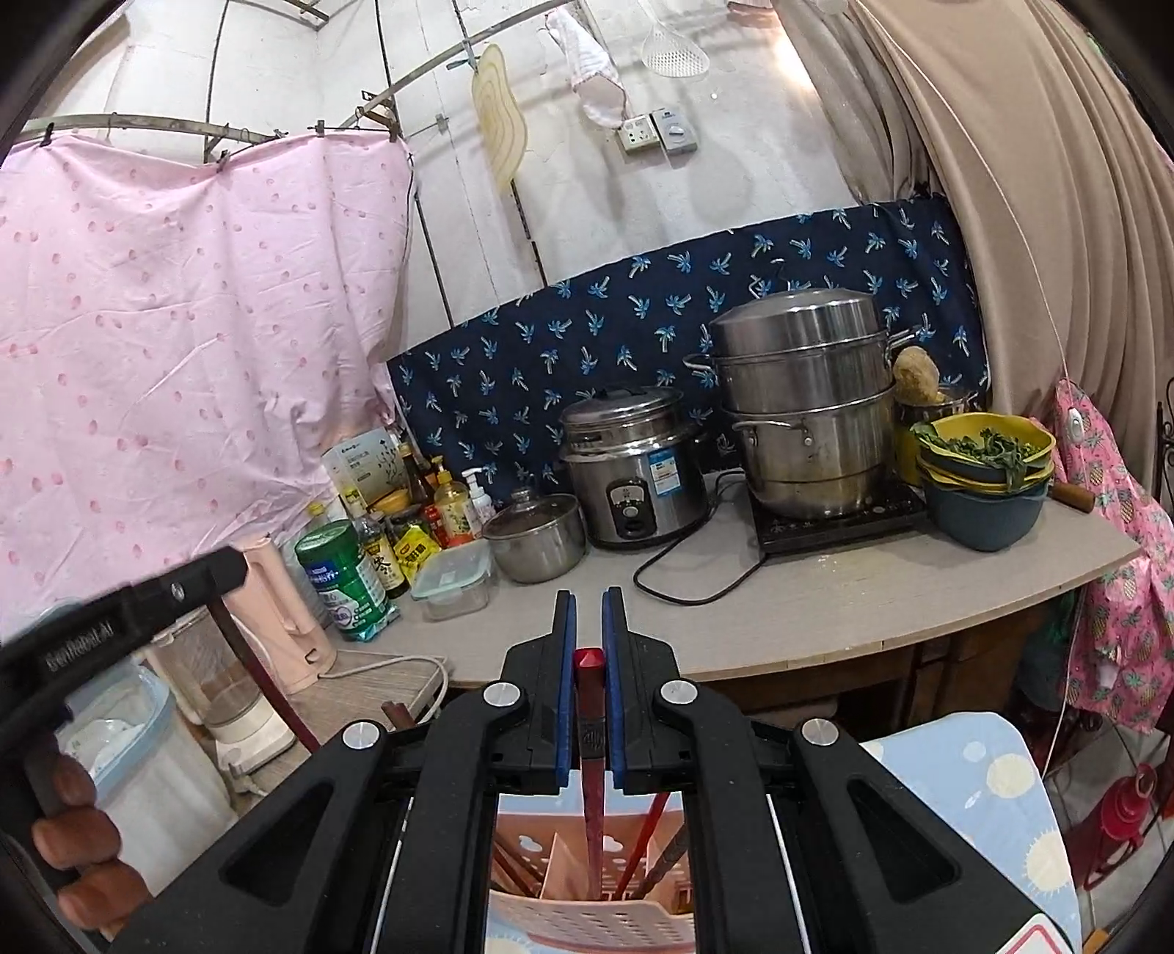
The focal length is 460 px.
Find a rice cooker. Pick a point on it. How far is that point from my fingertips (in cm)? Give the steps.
Where the fingertips would meet: at (594, 618), depth: about 12.9 cm
Rice cooker: at (629, 452), depth: about 74.4 cm
Forward = object depth - fingertip depth = 74.4 - 12.9 = 61.5 cm
Right of the fingertips: about 6.4 cm
Down from the fingertips: about -10.3 cm
Straight-line distance = sqrt(forward^2 + right^2 + down^2) = sqrt(61.5^2 + 6.4^2 + (-10.3)^2) = 62.7 cm
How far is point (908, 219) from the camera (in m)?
0.66
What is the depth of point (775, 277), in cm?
81.8
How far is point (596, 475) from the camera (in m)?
0.78
